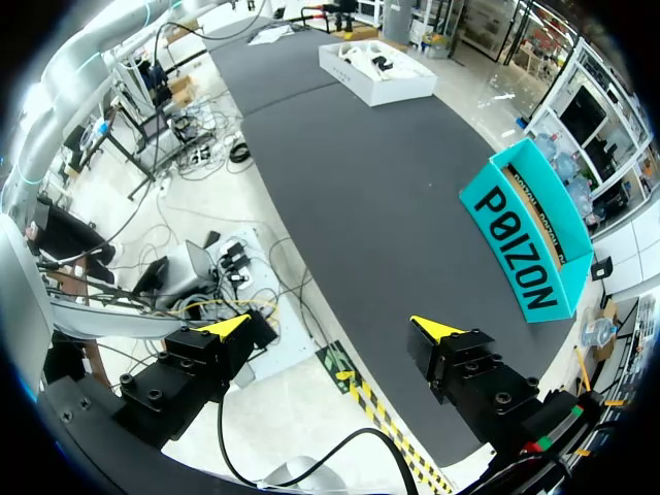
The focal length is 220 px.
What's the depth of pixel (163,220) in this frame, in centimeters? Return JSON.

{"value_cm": 134.8}

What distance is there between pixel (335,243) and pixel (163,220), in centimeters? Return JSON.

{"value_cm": 162.3}

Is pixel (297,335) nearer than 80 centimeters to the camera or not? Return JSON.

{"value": false}

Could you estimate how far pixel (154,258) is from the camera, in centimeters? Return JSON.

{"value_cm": 125.5}

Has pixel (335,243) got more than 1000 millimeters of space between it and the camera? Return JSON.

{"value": false}

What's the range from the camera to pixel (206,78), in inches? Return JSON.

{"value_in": 77.4}

